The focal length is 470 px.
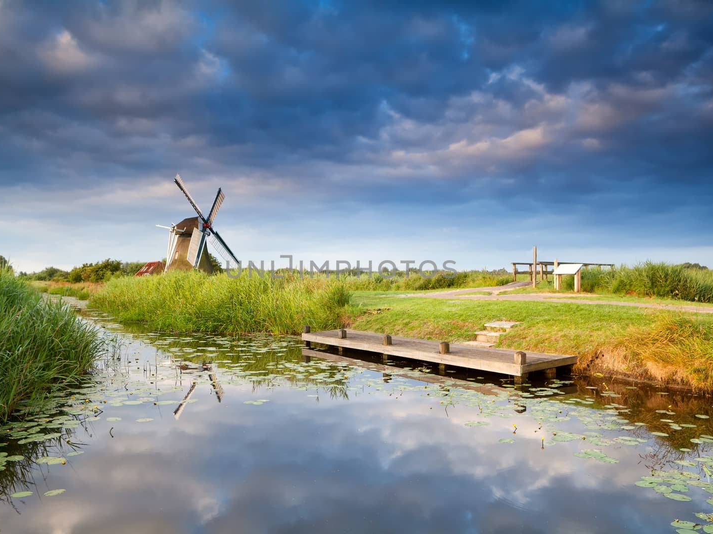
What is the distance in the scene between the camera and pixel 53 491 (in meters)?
4.17

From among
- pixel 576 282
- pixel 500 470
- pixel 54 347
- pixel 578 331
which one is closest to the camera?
pixel 500 470

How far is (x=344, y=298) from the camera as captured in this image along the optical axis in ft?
47.5

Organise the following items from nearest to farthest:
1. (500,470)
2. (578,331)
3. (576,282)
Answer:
(500,470) < (578,331) < (576,282)

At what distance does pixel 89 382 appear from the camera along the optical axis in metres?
8.09

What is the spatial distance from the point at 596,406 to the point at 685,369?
2022 mm

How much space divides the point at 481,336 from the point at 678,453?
18.0ft

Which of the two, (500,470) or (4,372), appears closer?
(500,470)

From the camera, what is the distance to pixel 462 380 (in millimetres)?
8480

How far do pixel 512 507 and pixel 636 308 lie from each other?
9.22m

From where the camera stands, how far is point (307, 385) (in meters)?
8.15

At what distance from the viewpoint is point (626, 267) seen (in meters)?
17.8

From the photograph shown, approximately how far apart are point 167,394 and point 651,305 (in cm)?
1174

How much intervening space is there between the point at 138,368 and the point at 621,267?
17020 mm

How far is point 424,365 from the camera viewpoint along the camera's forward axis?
32.7ft

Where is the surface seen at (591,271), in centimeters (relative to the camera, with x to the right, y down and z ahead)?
(974, 20, 1979)

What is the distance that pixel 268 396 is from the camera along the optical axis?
7.36m

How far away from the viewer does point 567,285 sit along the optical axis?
19.6m

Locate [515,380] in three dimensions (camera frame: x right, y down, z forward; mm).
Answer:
(2662, 1901, 7949)

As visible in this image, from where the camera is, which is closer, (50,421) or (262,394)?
(50,421)

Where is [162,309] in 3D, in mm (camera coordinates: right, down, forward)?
(-7148, 1554, 16953)

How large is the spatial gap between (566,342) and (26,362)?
9.19 metres

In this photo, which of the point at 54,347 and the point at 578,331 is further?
the point at 578,331
